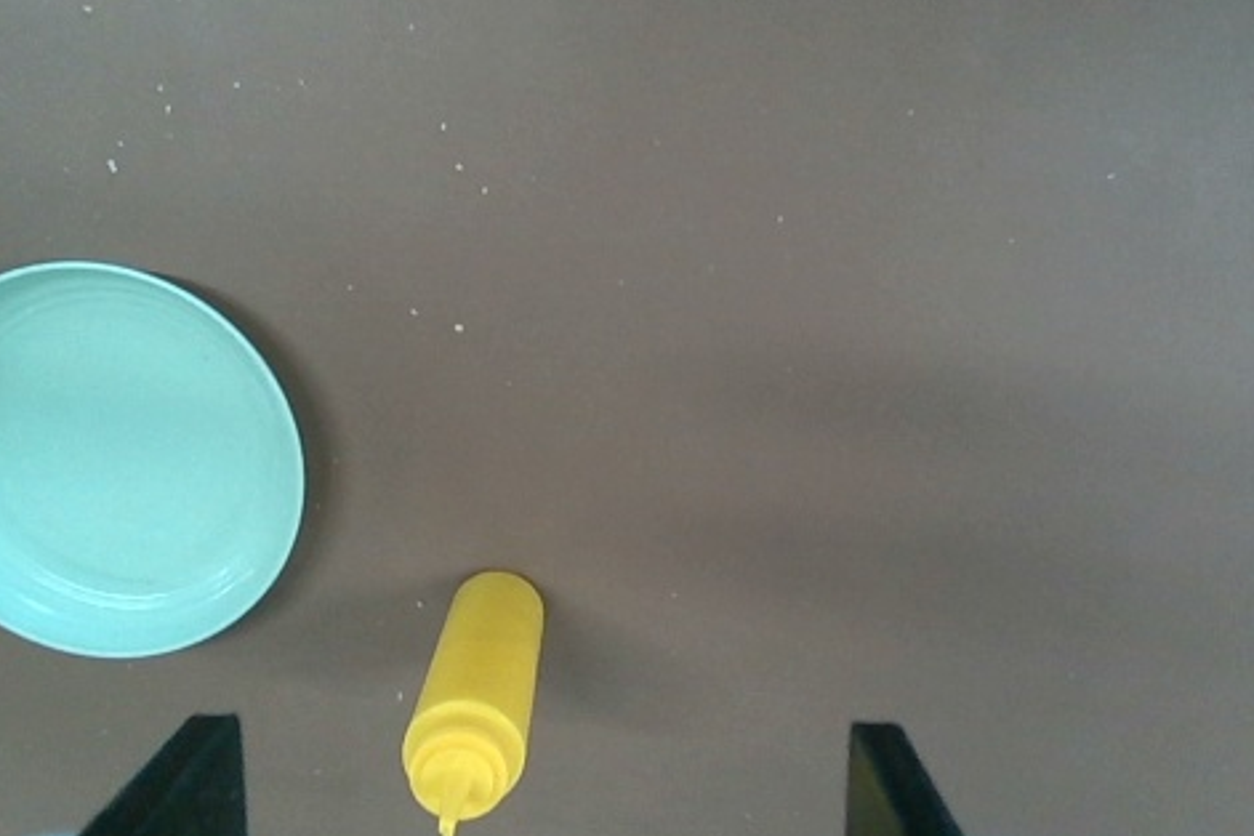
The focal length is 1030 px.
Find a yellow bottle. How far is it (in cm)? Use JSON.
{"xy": [467, 738], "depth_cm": 38.9}
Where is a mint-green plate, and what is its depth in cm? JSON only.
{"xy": [94, 445], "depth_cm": 50.9}
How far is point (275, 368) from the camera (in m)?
0.507
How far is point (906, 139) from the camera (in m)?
0.489
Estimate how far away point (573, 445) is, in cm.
51.8
